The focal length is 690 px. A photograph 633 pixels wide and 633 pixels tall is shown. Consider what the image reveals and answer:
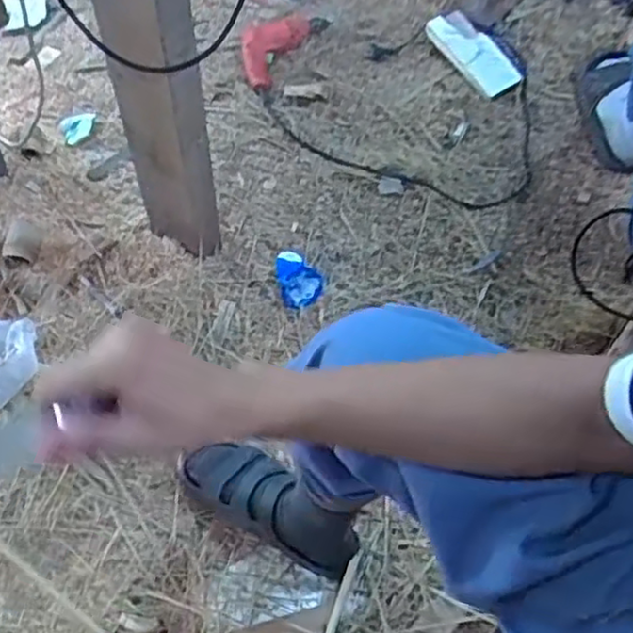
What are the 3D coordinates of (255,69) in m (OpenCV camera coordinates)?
(-0.137, -0.509, 1.508)

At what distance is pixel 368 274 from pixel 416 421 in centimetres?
81.5

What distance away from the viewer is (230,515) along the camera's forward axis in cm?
92.3

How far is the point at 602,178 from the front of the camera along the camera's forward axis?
53.82 inches

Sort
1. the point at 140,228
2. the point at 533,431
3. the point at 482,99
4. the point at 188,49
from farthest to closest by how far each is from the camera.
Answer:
the point at 482,99
the point at 140,228
the point at 188,49
the point at 533,431

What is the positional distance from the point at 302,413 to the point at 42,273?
890 millimetres

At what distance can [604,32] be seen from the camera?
5.011 feet

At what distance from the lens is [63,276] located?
1157 millimetres

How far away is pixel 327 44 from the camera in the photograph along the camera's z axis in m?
1.575

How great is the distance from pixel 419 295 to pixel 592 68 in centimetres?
60.6

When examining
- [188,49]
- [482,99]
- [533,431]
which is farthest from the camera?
[482,99]

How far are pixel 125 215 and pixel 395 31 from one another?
742 millimetres

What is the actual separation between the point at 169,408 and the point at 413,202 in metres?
1.001

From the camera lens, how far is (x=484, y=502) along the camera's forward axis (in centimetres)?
45.5

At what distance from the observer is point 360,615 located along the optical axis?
866mm

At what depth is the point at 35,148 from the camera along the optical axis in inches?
53.06

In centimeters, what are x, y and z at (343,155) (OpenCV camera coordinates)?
(4.2, -29.8, 138.4)

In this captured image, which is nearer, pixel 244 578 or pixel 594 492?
pixel 594 492

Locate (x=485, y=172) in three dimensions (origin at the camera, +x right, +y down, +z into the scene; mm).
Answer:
(298, -253, 1364)

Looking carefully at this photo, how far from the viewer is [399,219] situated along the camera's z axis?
1.302m

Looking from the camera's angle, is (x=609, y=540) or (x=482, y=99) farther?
(x=482, y=99)

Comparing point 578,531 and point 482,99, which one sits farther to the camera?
point 482,99

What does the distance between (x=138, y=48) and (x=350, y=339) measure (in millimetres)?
556
